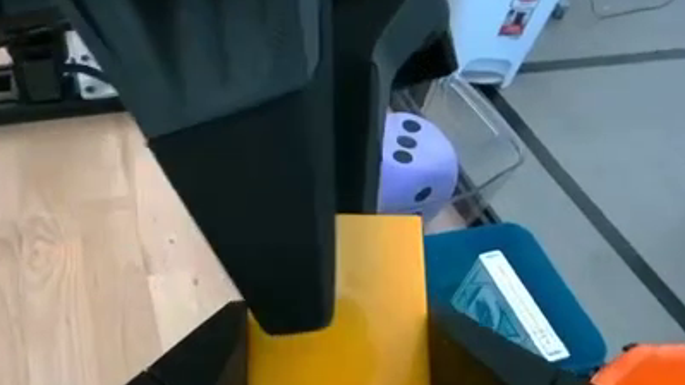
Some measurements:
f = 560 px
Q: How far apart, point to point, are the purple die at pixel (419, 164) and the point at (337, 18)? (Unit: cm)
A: 35.0 cm
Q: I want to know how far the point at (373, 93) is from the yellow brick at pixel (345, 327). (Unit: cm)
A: 4.6 cm
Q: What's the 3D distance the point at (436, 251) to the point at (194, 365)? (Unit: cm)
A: 38.7 cm
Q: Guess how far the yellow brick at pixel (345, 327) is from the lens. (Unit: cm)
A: 9.3 cm
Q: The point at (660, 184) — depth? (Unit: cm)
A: 206.8 cm
